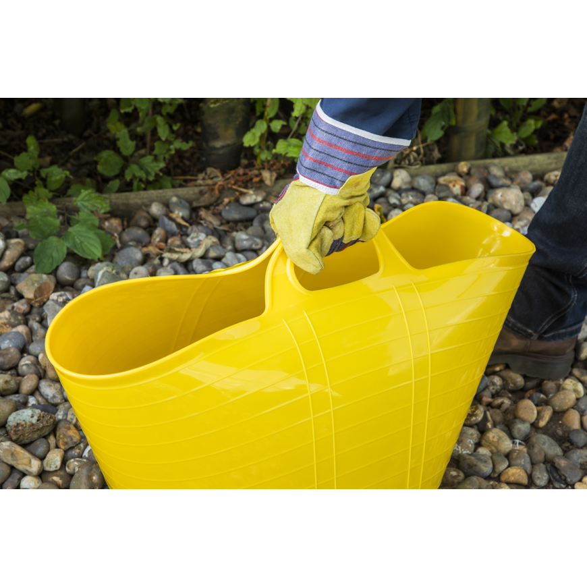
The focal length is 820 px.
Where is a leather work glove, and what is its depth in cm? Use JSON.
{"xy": [323, 220], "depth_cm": 82.8}
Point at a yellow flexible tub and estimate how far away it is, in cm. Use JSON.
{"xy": [295, 360], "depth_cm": 80.6}
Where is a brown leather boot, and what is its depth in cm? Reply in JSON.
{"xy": [534, 355], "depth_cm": 113.3}
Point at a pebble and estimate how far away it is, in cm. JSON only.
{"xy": [30, 425], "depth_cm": 101.0}
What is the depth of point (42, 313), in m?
1.189
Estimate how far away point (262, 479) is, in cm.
84.6
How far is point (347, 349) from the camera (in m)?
0.823
